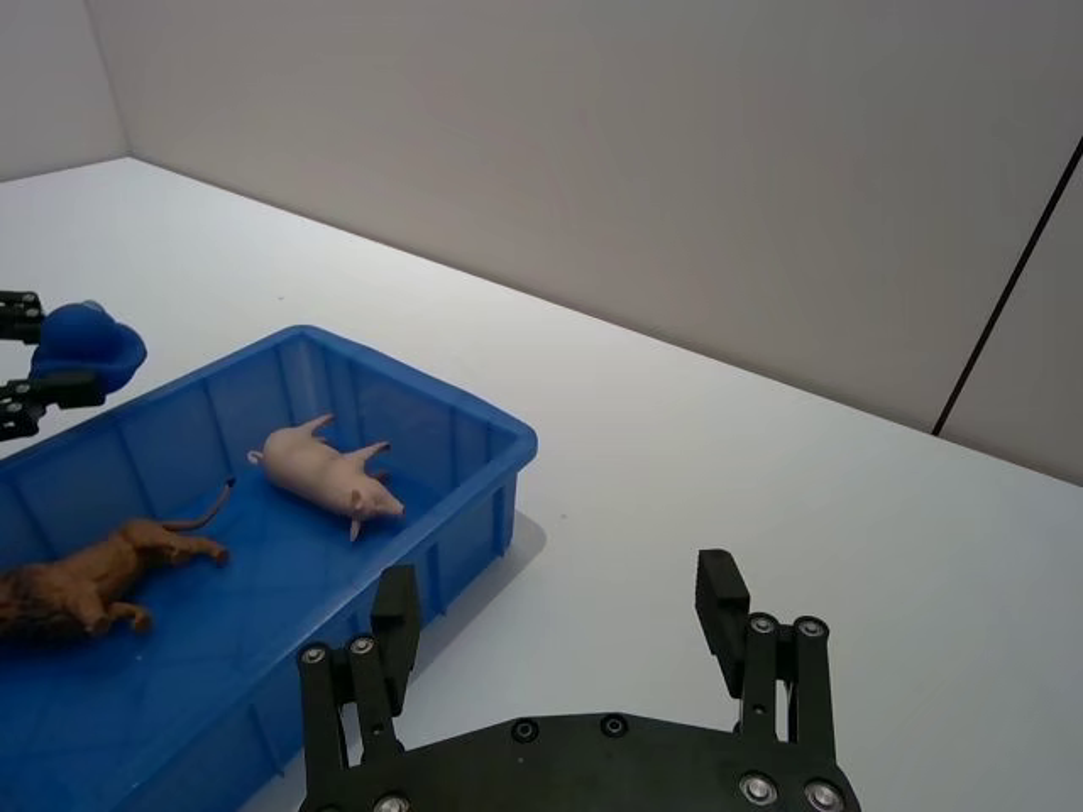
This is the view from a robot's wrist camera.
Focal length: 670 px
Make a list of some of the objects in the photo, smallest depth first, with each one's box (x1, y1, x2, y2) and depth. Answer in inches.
blue plastic bin: [0, 326, 536, 812], 8.1 in
brown toy lion: [0, 479, 234, 641], 11.1 in
pink toy pig: [247, 414, 404, 541], 14.3 in

